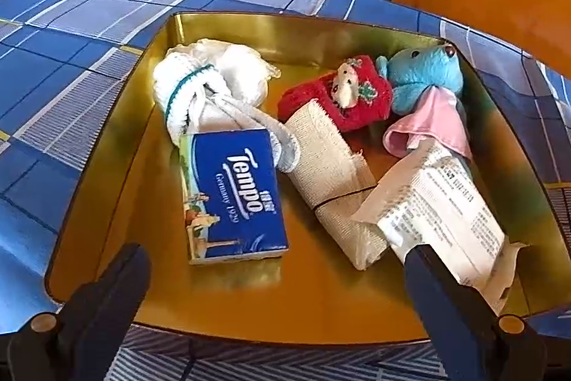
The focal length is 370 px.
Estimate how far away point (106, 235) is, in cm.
19.6
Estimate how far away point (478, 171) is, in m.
0.271
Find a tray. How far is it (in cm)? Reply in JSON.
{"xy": [301, 298], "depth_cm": 19.1}
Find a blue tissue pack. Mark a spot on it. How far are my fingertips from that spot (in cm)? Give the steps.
Where the fingertips would meet: at (275, 240), depth ~ 13.1 cm
Blue tissue pack: at (231, 190), depth ~ 19.4 cm
Forward = object depth - fingertip depth = 19.4 - 13.1 = 6.3 cm
Right of the fingertips ~ -2.4 cm
Down from the fingertips ~ -1.0 cm
Straight-line distance = sqrt(forward**2 + right**2 + down**2) = sqrt(6.3**2 + (-2.4)**2 + (-1.0)**2) = 6.8 cm
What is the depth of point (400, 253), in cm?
18.7
